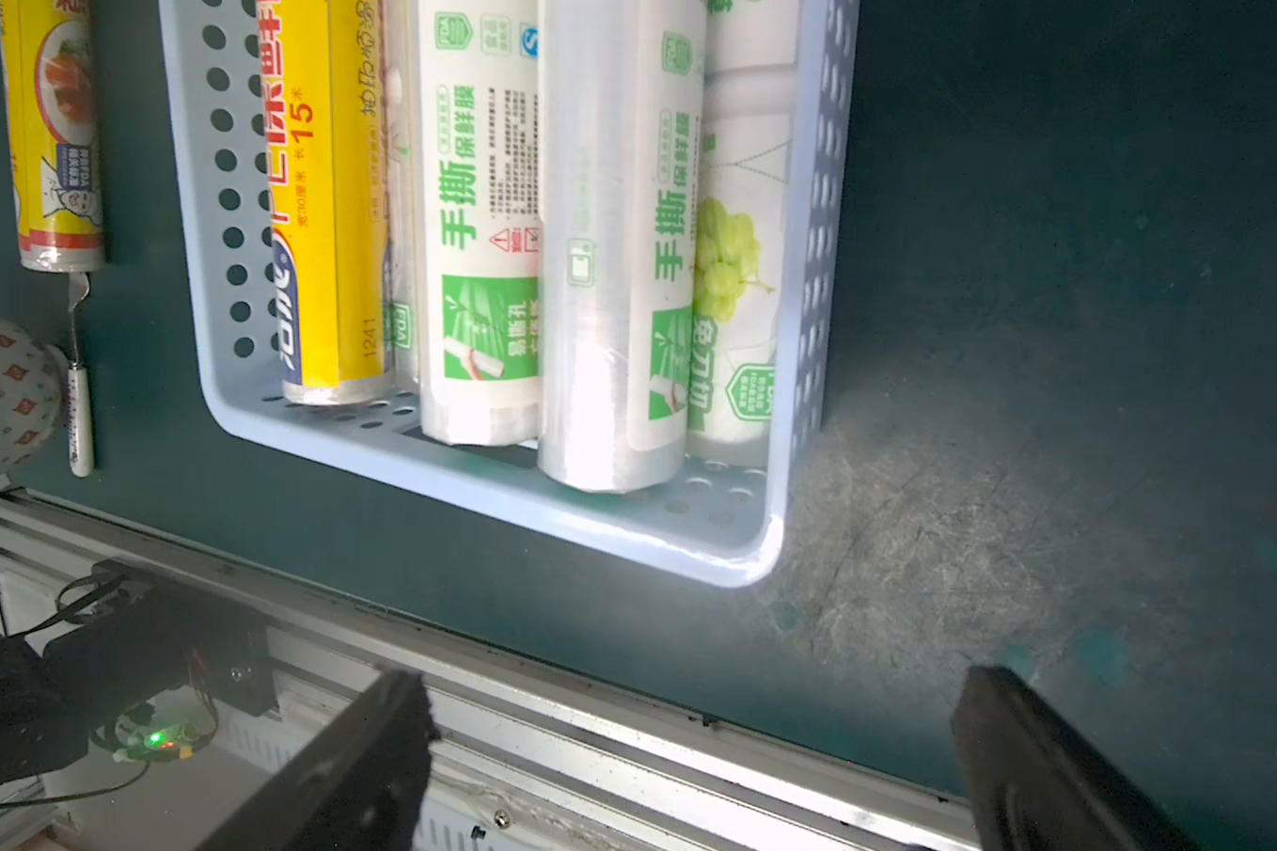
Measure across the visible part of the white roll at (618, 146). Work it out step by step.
Physical size ≈ 4.4 cm
Opposite edges: (541, 146), (698, 147)
Size in the image = √((698 - 541)² + (147 - 146)²) = 157 px
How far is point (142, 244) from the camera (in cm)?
41.1
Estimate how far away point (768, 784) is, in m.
0.281
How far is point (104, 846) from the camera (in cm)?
59.1
